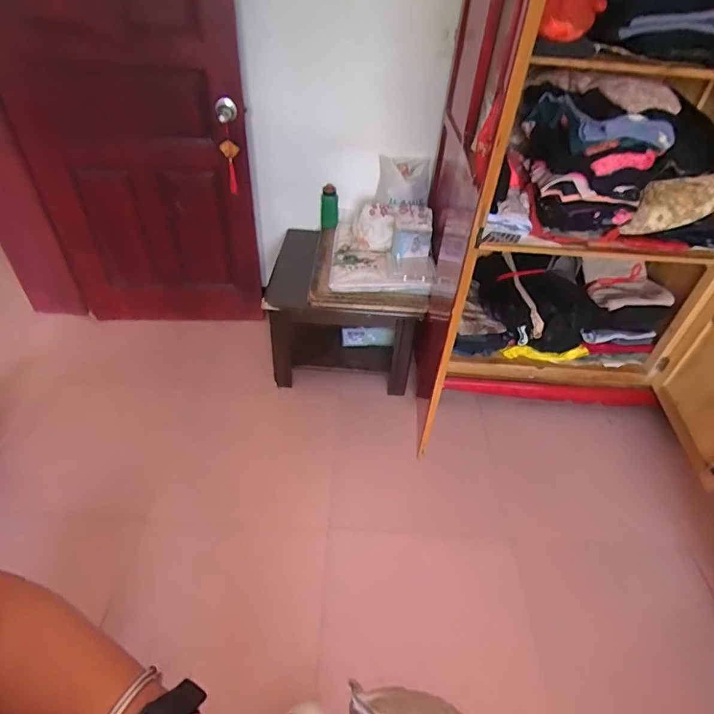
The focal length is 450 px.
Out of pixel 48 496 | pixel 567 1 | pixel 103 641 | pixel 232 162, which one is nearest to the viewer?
pixel 103 641

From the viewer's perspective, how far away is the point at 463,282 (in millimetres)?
1013

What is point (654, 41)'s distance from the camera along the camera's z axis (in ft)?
3.41

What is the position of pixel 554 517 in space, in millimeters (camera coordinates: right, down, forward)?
(749, 611, 1697)

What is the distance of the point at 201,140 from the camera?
5.316 feet

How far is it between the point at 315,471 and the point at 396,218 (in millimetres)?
1039

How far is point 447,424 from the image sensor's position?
72.29 inches

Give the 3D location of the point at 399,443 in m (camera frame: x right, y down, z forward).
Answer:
(0.173, 0.354, 1.826)

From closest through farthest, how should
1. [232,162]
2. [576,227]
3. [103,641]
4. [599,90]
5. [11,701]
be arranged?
[11,701] < [103,641] < [599,90] < [576,227] < [232,162]

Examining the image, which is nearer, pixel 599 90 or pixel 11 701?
pixel 11 701

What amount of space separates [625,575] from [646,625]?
0.513 feet

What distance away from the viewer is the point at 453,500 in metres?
1.65

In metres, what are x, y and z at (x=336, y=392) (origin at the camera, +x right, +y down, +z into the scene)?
(-0.089, 0.156, 1.990)

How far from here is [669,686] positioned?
1.34 metres

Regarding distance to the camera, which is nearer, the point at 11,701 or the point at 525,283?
the point at 11,701

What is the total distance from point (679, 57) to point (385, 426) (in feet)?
4.75

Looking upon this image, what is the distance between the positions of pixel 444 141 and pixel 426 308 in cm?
61.3

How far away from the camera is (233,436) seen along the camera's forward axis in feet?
6.96

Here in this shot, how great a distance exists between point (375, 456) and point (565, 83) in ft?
4.62

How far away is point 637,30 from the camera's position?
1.02 metres

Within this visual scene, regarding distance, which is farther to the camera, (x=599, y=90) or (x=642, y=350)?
(x=642, y=350)

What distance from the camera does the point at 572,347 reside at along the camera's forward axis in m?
1.76

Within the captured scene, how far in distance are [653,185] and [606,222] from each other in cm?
18.4
